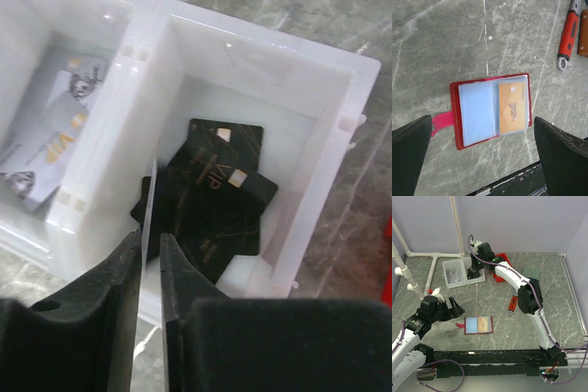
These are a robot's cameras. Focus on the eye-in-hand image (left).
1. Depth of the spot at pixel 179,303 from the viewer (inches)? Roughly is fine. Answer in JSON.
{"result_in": 3}
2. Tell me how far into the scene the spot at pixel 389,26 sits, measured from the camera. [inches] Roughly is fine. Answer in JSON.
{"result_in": 10}
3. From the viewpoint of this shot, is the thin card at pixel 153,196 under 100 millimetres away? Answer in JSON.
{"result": false}
